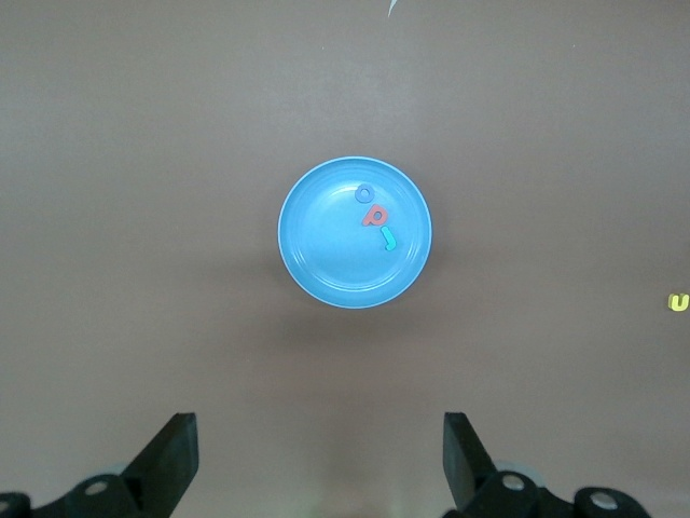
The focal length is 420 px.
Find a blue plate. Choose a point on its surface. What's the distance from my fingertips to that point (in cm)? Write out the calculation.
Where the fingertips would meet: at (322, 421), depth ≈ 16.4 cm
Blue plate: at (356, 220), depth ≈ 55.1 cm
Ahead = object depth - fingertip depth = 55.1 - 16.4 = 38.7 cm
Right of the fingertips ≈ 2.1 cm
Down from the fingertips ≈ -11.9 cm
Straight-line distance = √(ahead² + right² + down²) = √(38.7² + 2.1² + (-11.9)²) = 40.5 cm
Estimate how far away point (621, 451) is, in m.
0.638
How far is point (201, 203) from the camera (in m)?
0.552
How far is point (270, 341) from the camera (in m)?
0.595
